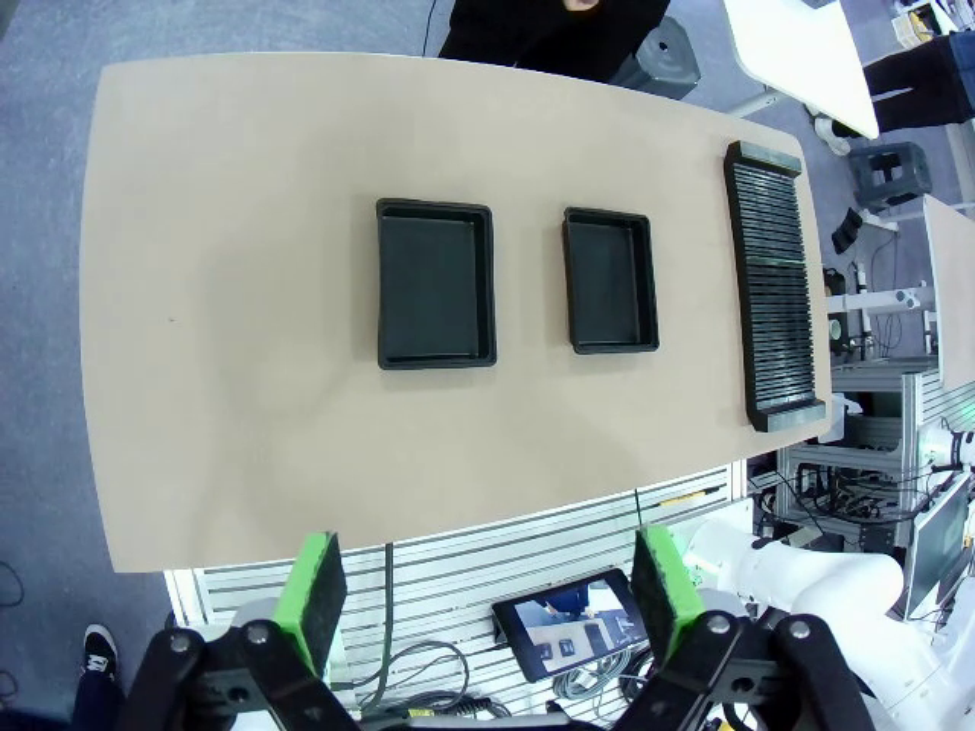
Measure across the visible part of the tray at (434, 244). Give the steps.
True size ≈ 12.9 cm
Edge pixels: (382, 284), (493, 283)
Size in the image = √((493 - 382)² + (284 - 283)²) = 111 px
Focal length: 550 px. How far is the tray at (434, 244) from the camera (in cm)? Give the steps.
Depth = focal length × true size / size in the image = 550 × 12.9 / 111 = 63.9 cm
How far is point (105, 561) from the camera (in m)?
1.18
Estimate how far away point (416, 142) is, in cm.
62.4
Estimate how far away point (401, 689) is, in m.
0.76
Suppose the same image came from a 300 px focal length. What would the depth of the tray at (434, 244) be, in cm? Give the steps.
Depth = focal length × true size / size in the image = 300 × 12.9 / 111 = 34.9 cm
